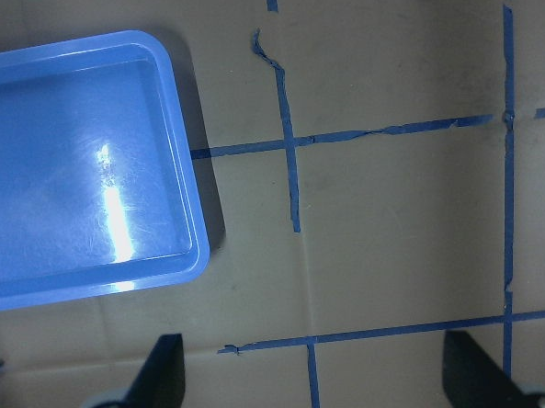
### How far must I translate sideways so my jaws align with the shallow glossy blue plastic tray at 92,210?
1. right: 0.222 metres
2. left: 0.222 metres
2.

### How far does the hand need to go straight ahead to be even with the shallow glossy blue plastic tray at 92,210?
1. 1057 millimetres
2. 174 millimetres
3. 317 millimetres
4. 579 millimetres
3.

